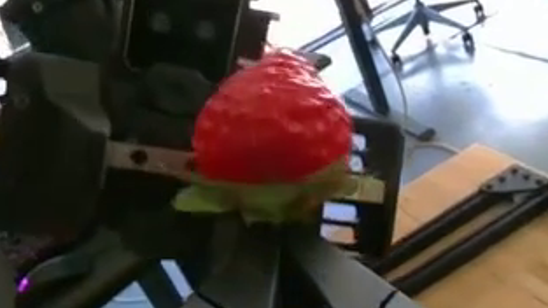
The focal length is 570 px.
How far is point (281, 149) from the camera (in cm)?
10.0
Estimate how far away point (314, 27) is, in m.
3.76
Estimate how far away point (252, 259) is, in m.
0.09
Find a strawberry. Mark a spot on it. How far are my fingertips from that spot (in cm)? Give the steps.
Where the fingertips would meet: at (284, 240), depth ≈ 10.9 cm
Strawberry: at (272, 140), depth ≈ 10.0 cm
Ahead = object depth − fingertip depth = 10.0 − 10.9 = -0.9 cm
Right of the fingertips ≈ -0.3 cm
Down from the fingertips ≈ -1.9 cm
Total distance = √(ahead² + right² + down²) = √((-0.9)² + (-0.3)² + (-1.9)²) = 2.1 cm
